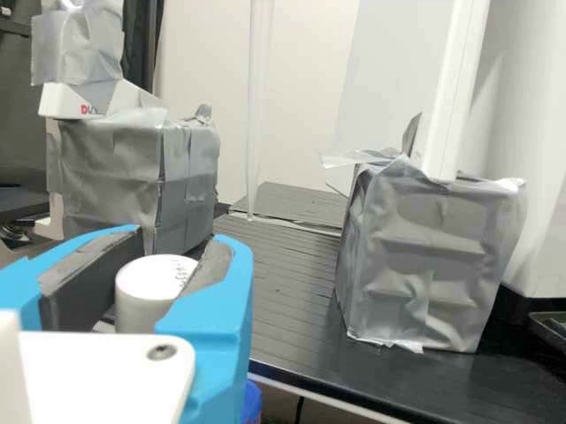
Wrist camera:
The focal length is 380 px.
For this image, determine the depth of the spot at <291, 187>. Estimated at 74.4 centimetres.
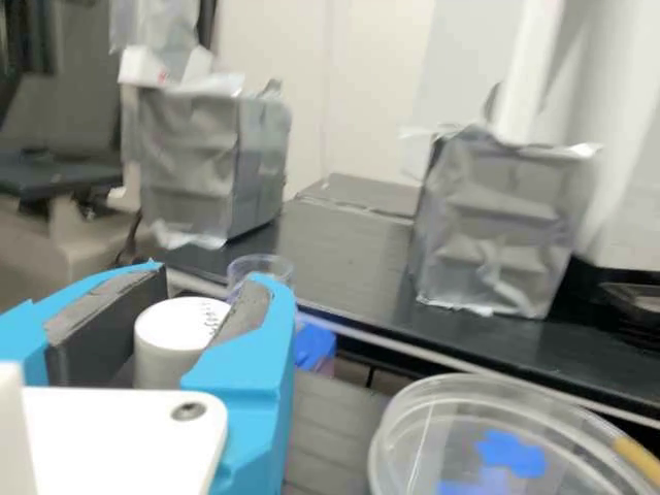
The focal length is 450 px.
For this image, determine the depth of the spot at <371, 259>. Estimated at 38.3 centimetres.
